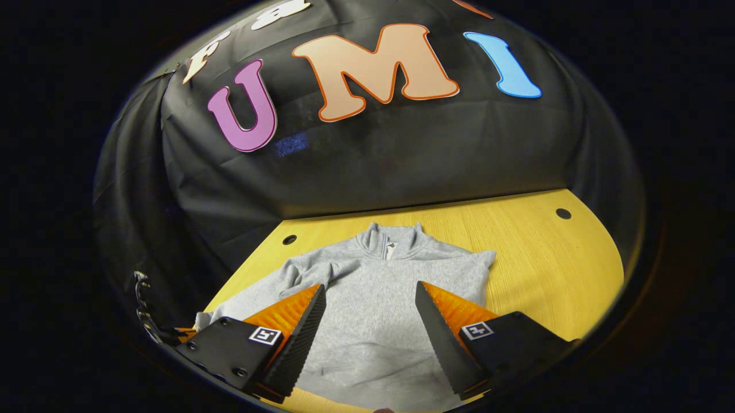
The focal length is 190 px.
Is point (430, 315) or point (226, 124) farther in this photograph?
point (226, 124)

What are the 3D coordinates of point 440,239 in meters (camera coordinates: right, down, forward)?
(0.170, 0.076, 0.406)

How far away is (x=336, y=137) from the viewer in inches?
17.70

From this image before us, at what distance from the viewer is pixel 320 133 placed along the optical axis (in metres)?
0.443

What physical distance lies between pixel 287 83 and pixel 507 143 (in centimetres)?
62.8

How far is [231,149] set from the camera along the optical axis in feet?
1.498

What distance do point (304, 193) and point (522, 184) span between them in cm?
70.5

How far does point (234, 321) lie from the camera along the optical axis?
63mm

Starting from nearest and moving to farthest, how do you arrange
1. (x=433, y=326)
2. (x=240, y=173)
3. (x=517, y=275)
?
(x=433, y=326) → (x=517, y=275) → (x=240, y=173)

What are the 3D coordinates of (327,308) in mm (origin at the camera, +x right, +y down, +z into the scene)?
(-78, 210, 297)

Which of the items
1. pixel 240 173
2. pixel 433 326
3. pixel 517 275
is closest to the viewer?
pixel 433 326

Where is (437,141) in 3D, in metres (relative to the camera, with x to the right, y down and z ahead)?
(0.177, -0.201, 0.415)

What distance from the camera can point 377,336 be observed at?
216 mm

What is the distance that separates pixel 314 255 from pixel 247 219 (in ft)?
1.415

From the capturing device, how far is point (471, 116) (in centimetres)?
35.6

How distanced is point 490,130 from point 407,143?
0.238m

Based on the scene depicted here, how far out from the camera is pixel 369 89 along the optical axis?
358 millimetres

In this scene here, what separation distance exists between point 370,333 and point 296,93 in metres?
0.619

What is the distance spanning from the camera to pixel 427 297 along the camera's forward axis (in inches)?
4.71

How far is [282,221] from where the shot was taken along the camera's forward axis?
0.674m

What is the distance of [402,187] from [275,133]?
16.32 inches

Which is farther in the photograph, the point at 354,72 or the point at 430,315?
the point at 354,72

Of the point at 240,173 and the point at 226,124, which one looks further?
the point at 240,173
